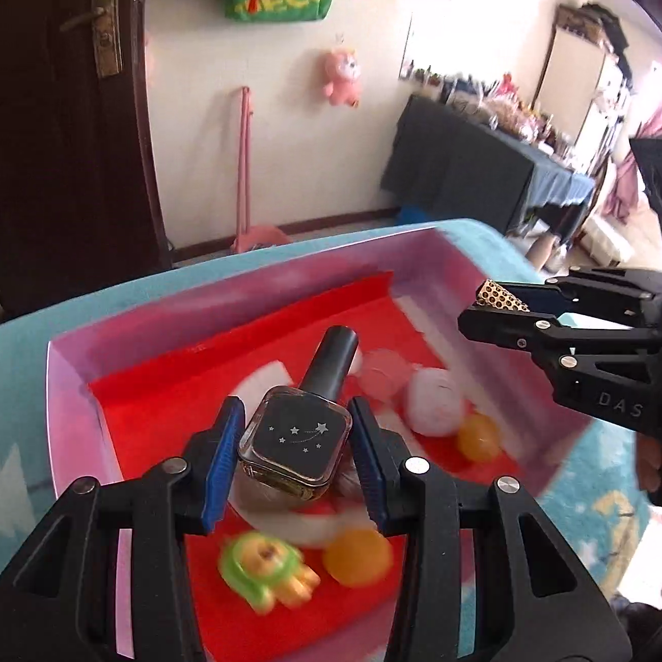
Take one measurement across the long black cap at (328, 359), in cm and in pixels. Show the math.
Actual size ≈ 1.7 cm
Endpoints: (315, 354), (349, 368)
Size in pixels = √((349 − 315)² + (368 − 354)²) = 37 px
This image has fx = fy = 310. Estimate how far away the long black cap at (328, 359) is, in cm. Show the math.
Distance from the camera = focal length × actual size / size in pixels = 310 × 1.7 / 37 = 14.2 cm
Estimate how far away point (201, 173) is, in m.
1.030
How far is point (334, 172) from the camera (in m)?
1.284
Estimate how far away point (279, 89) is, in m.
0.879
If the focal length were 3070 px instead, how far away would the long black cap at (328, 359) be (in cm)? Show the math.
Distance from the camera = focal length × actual size / size in pixels = 3070 × 1.7 / 37 = 141.1 cm
